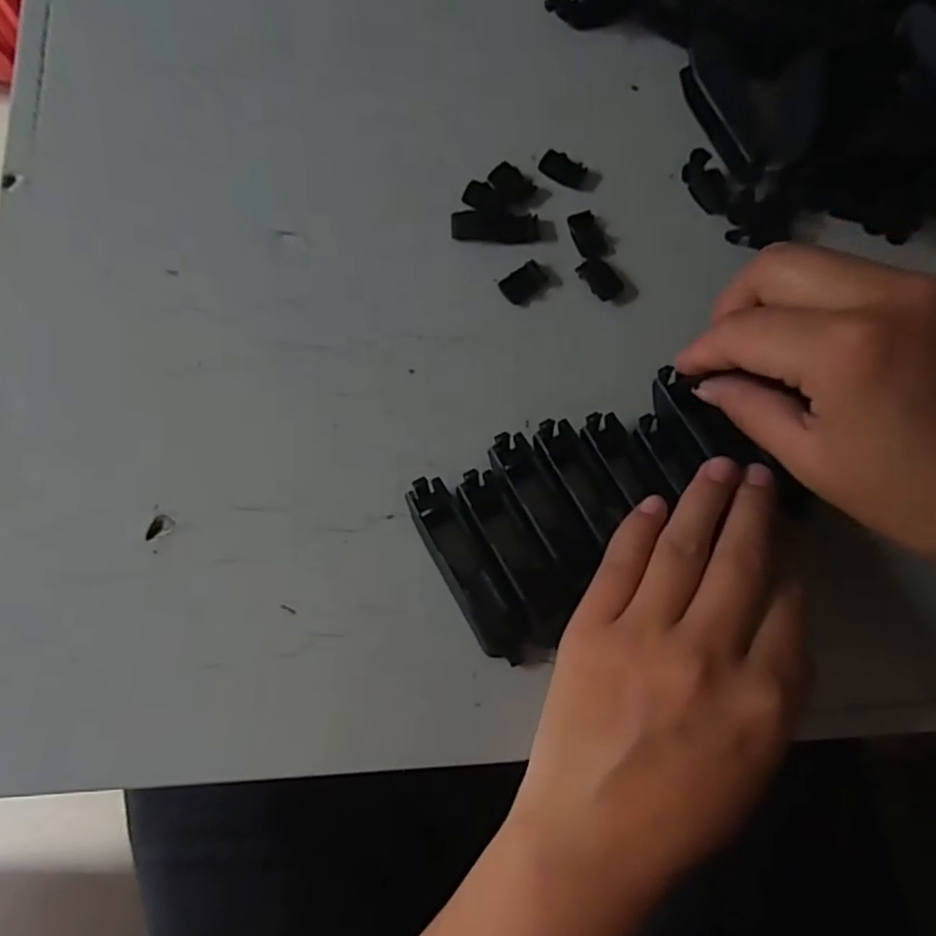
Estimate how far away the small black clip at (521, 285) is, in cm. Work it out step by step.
Endpoints: (505, 299), (546, 268)
Real size: about 2.2 cm
Size in pixels = sqrt((546 - 505)^2 + (299 - 268)^2) = 51 px
Focal length: about 640 px
Depth = focal length * real size / size in pixels = 640 * 2.2 / 51 = 27.6 cm
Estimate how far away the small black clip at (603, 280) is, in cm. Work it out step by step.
Endpoints: (586, 259), (618, 299)
Real size: about 2.2 cm
Size in pixels = sqrt((618 - 586)^2 + (299 - 259)^2) = 51 px
Depth = focal length * real size / size in pixels = 640 * 2.2 / 51 = 27.6 cm
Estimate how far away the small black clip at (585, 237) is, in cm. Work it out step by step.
Endpoints: (576, 213), (599, 258)
Real size: about 2.2 cm
Size in pixels = sqrt((599 - 576)^2 + (258 - 213)^2) = 51 px
Depth = focal length * real size / size in pixels = 640 * 2.2 / 51 = 27.6 cm
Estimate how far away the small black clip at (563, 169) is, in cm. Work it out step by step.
Endpoints: (541, 157), (585, 182)
Real size: about 2.3 cm
Size in pixels = sqrt((585 - 541)^2 + (182 - 157)^2) = 51 px
Depth = focal length * real size / size in pixels = 640 * 2.3 / 51 = 28.9 cm
